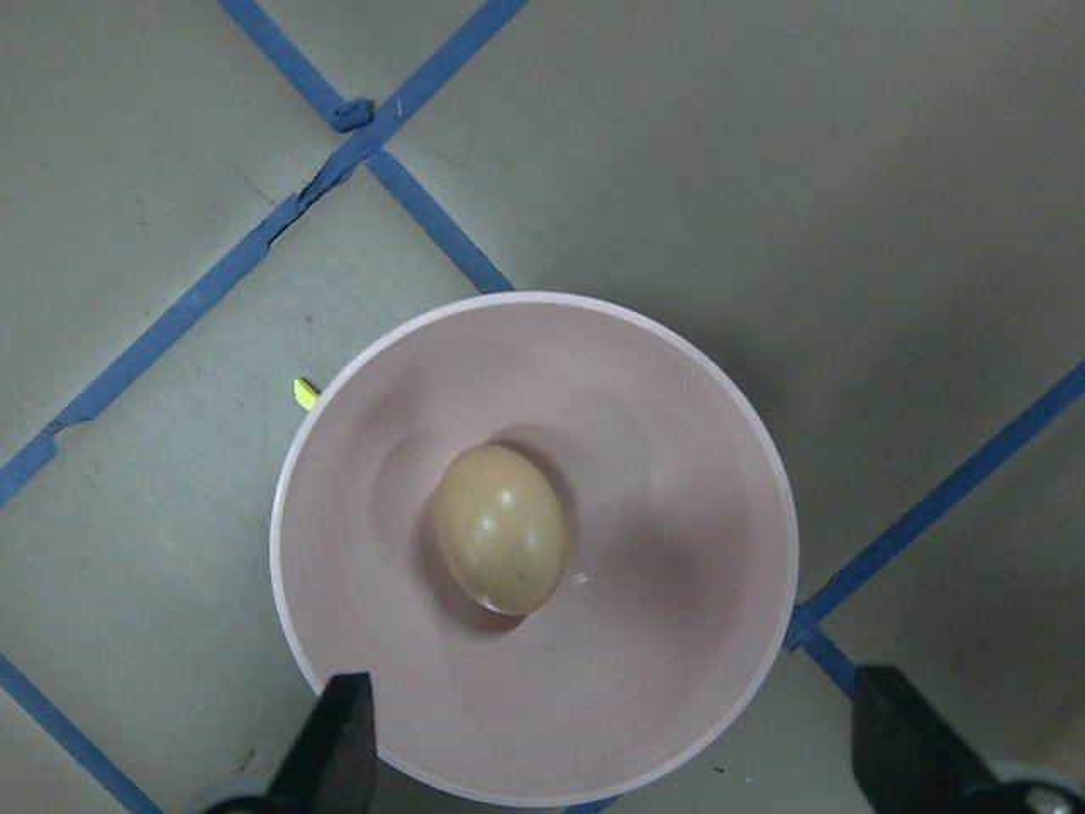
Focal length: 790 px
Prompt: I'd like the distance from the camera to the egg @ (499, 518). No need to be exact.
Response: 25cm from the camera.

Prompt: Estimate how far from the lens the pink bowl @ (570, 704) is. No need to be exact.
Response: The depth is 26cm.

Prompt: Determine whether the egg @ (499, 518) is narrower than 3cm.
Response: Nope

